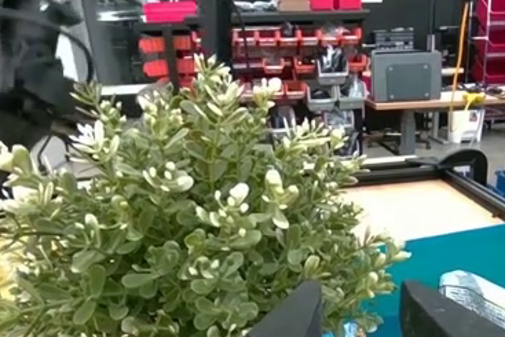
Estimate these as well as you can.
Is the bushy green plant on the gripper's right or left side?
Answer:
left
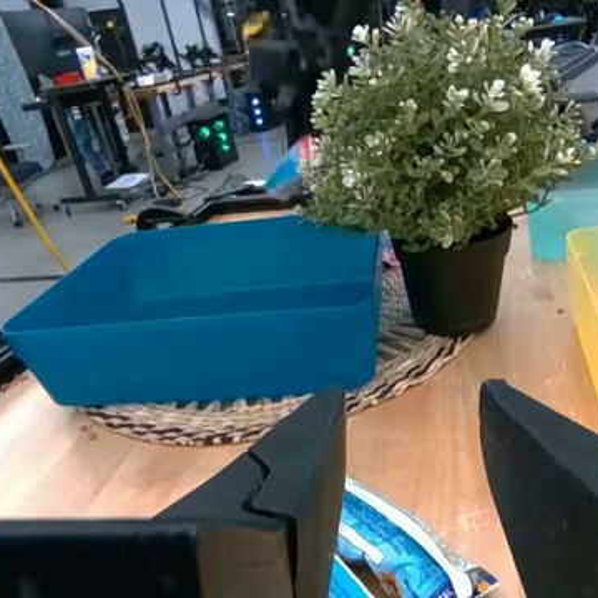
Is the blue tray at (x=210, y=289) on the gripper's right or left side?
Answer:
left
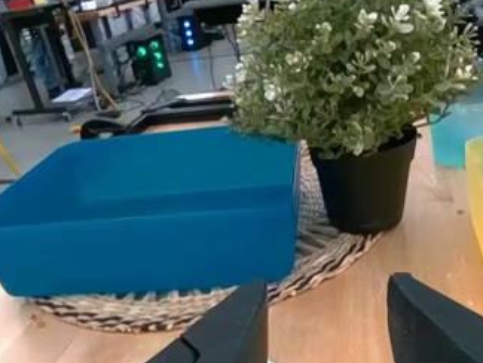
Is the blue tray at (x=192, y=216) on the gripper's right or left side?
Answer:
left
